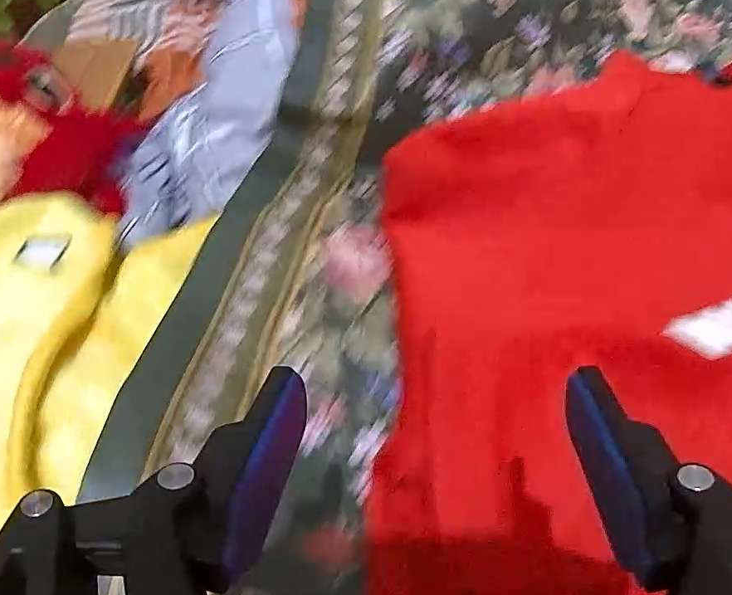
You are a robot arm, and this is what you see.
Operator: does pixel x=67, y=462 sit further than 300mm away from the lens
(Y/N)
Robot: N.
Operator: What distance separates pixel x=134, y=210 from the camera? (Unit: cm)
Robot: 34.4cm.
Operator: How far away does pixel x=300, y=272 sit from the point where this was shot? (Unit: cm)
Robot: 27.8cm.
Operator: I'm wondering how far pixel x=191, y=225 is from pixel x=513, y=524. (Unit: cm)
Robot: 24.4cm.
